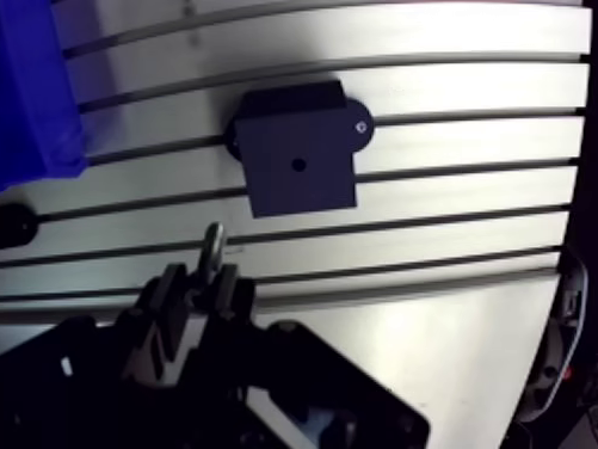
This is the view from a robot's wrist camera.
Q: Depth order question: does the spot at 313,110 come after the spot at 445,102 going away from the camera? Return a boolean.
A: False
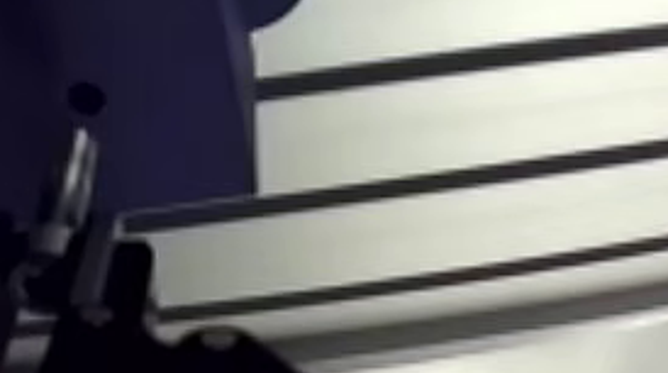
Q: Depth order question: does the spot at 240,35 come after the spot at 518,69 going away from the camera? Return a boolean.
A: False
